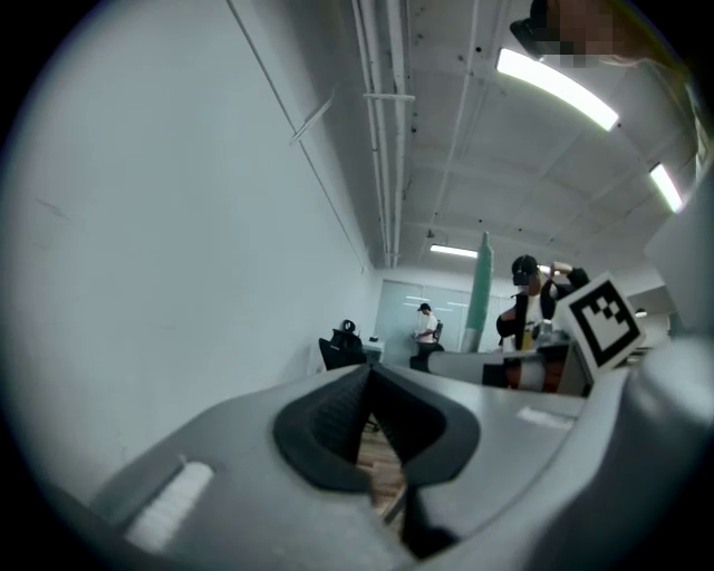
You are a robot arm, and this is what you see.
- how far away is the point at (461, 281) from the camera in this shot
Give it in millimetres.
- 3700 millimetres
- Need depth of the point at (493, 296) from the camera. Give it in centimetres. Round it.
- 340 centimetres
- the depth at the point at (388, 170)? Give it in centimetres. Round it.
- 154 centimetres
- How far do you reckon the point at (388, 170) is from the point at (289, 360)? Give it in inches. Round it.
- 79 inches
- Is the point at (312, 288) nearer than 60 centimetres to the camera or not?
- No
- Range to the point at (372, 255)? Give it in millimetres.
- 3538 millimetres
